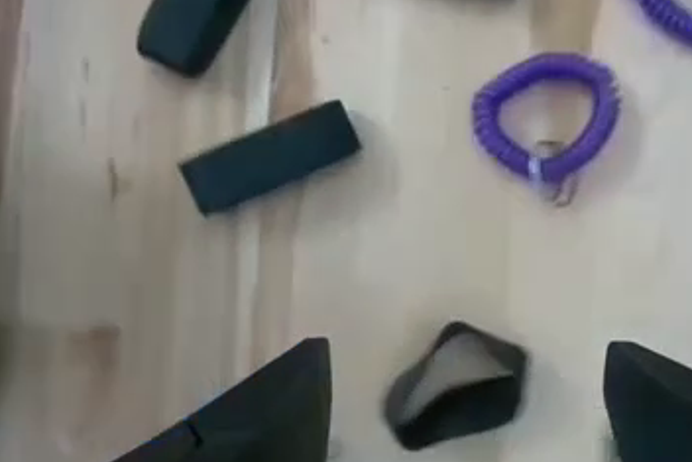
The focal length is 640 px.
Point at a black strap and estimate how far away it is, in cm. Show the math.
Pixel: (474, 407)
Edge pixels: (408, 449), (507, 342)
Apparent size = √((507 - 408)² + (449 - 342)²) = 146 px
True size ≈ 4.9 cm
Distance = focal length × true size / apparent size = 640 × 4.9 / 146 = 21.5 cm
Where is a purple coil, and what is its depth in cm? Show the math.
Pixel: (553, 65)
Edge pixels: (514, 68), (589, 161)
Apparent size = √((589 - 514)² + (161 - 68)²) = 119 px
True size ≈ 4.3 cm
Distance = focal length × true size / apparent size = 640 × 4.3 / 119 = 23.1 cm
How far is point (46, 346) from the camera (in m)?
0.211
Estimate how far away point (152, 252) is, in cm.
21.7
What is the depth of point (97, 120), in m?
0.219
